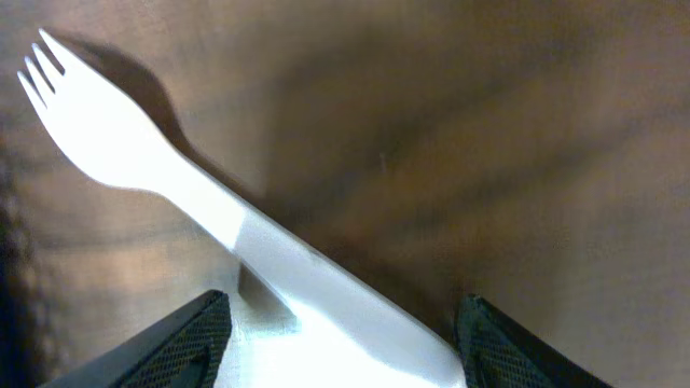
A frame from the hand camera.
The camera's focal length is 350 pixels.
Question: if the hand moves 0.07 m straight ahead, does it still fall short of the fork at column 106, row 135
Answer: nope

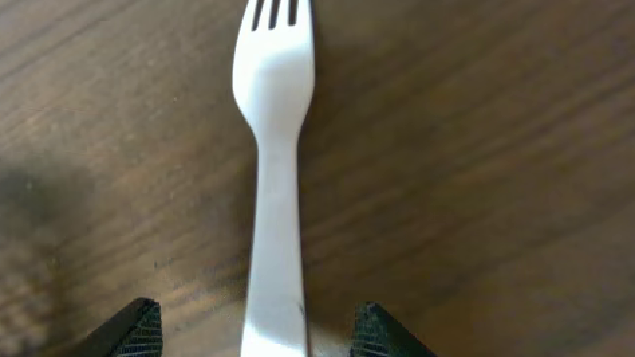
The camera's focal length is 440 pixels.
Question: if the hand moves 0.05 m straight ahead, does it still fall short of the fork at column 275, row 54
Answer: yep

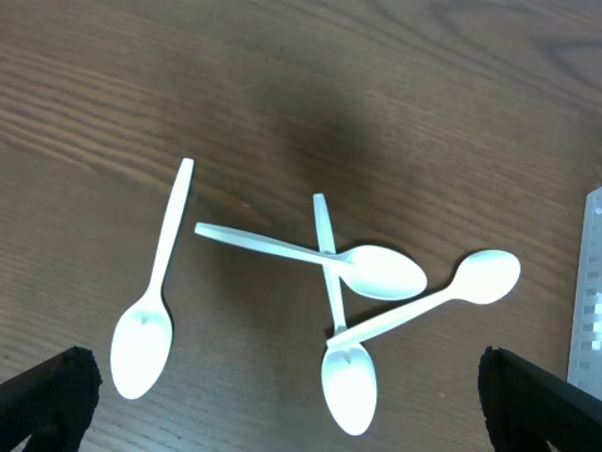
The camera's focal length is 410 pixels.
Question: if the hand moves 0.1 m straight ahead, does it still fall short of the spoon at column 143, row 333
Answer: yep

